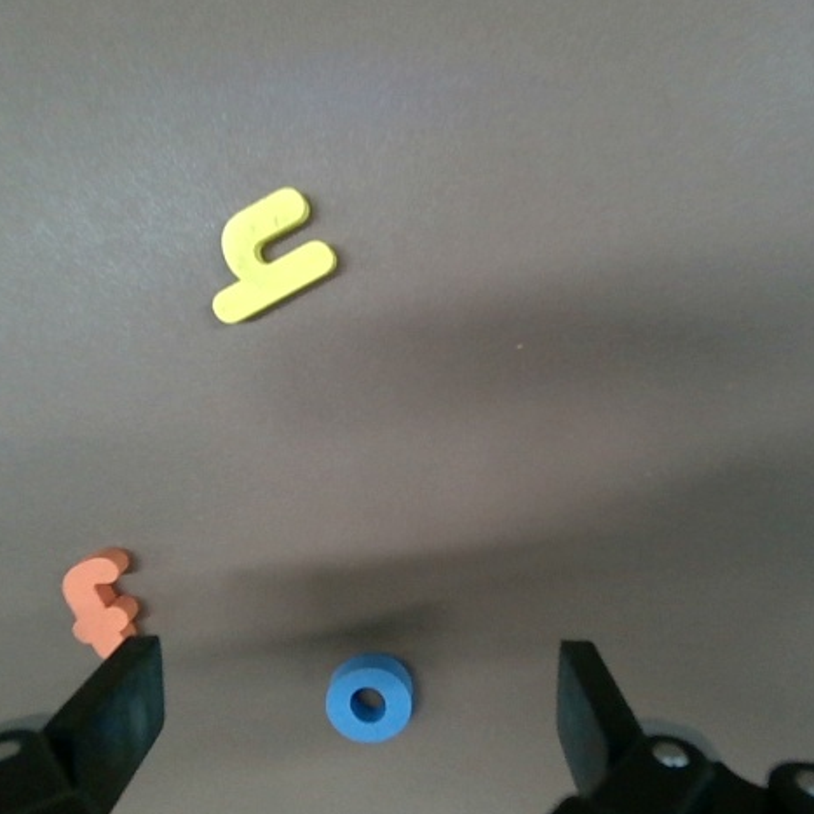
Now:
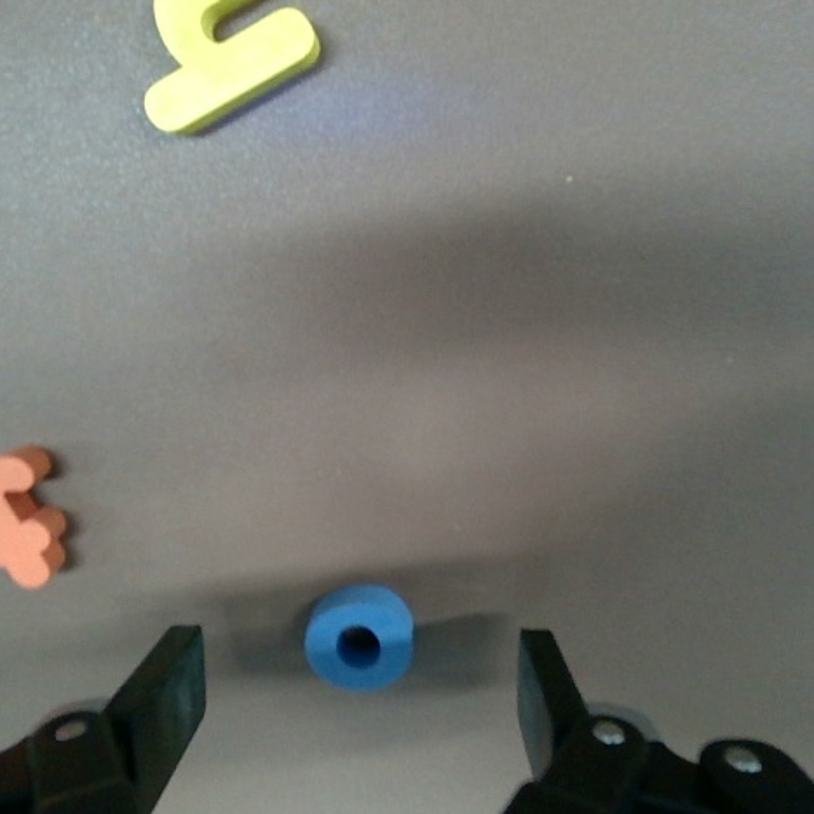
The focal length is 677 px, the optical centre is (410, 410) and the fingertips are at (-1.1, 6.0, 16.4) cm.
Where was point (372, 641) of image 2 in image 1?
[380, 700]
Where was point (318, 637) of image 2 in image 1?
[335, 696]
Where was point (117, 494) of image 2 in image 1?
[179, 583]
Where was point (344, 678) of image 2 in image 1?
[356, 730]
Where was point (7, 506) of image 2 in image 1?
[96, 595]
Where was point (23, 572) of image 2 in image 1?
[105, 647]
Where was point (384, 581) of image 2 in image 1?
[390, 648]
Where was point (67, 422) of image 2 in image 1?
[143, 529]
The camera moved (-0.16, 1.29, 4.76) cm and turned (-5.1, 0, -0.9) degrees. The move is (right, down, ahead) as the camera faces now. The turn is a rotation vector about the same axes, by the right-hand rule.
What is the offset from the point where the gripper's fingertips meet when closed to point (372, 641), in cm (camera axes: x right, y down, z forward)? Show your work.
In image 1: (380, 700)
Lens distortion: small, but there's too little parallax to triangulate reliably
Depth: about 16.3 cm
Right of the camera = (x - centre x) * depth / focal length = (372 - 410) * 16.3 / 677 = -0.9 cm
Down from the camera = (y - centre y) * depth / focal length = (641 - 410) * 16.3 / 677 = 5.6 cm
Offset = (right, down, depth) - fingertips = (-0.9, 5.6, 16.3) - (-1.1, 6.0, 16.4) = (0.2, -0.4, -0.1) cm
Would closing now pinch that exact spot? yes
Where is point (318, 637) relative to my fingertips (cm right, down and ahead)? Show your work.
In image 1: (335, 696)
Lens distortion: small
Corrected for the turn = (335, 696) rotated by (5.1, 0, 0.9) degrees = (334, 626)
Shift in x = 334 - 318 = 16 px
Pixels from centre = 334 - 410 = -76 px
Depth = (focal length * move right - pixels from centre * move ahead) / shift = (677 * (-0.16) - (-76) * 4.76) / 16 = (-108.32 - (-361.76)) / 16 = 253.44 / 16 = 15.8 cm
Right of the camera = (x - centre x) * depth / focal length = (318 - 410) * 15.8 / 677 = -2.1 cm
Down from the camera = (y - centre y) * depth / focal length = (637 - 410) * 15.8 / 677 = 5.3 cm
Offset = (right, down, depth) - fingertips = (-2.1, 5.3, 15.8) - (-1.1, 6.0, 16.4) = (-1.0, -0.7, -0.6) cm
Would closing now pinch that exact spot? yes
